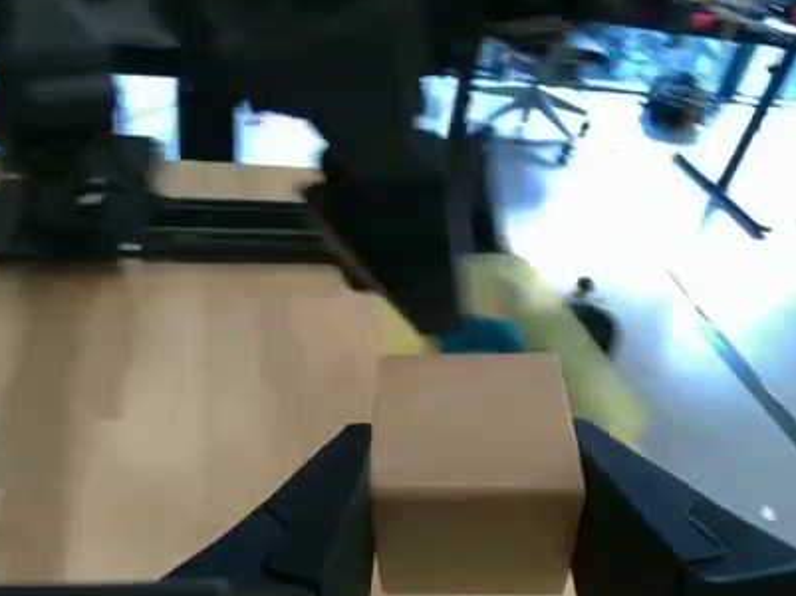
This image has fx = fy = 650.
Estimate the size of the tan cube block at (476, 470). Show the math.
True size: about 3.7 cm
Endpoints: (476, 356), (476, 593)
Apparent size = 593 - 356 = 237 px
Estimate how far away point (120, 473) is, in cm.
37.5
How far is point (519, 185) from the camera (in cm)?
286.5
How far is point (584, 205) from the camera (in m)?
2.841
